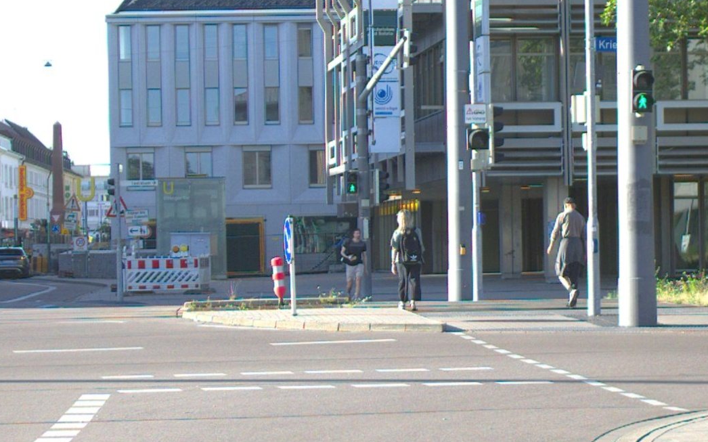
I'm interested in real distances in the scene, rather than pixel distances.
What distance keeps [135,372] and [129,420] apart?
5260 millimetres

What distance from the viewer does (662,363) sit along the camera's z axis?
931 inches

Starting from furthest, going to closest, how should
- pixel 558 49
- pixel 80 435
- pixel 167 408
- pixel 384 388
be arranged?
pixel 558 49, pixel 384 388, pixel 167 408, pixel 80 435

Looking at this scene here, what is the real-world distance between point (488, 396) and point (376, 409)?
1602 mm

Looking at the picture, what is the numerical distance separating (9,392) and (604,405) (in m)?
5.30

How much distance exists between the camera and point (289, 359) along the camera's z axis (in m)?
24.5

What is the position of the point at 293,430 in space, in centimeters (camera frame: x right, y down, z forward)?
(-44, 151, 1682)

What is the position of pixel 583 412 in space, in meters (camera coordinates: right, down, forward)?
(1.81, 1.50, 18.27)

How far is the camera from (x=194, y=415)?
59.4 feet

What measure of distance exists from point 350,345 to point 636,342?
130 inches

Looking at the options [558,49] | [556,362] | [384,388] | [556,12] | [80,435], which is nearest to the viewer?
[80,435]

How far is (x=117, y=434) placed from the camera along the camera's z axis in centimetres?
1649

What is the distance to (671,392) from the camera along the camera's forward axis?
20483mm

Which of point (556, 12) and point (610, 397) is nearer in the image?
point (610, 397)

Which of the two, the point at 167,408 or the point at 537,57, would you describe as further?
the point at 537,57

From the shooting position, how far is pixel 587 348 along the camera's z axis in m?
25.8

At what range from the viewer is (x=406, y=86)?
2635 inches

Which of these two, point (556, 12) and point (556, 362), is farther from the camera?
point (556, 12)

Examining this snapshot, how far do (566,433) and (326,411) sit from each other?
2.64 meters

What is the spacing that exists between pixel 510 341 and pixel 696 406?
775 cm

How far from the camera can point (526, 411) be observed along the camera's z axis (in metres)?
18.5

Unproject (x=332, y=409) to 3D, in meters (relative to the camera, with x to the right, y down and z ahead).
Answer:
(-0.18, 1.52, 18.77)

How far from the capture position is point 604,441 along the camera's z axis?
52.0 feet
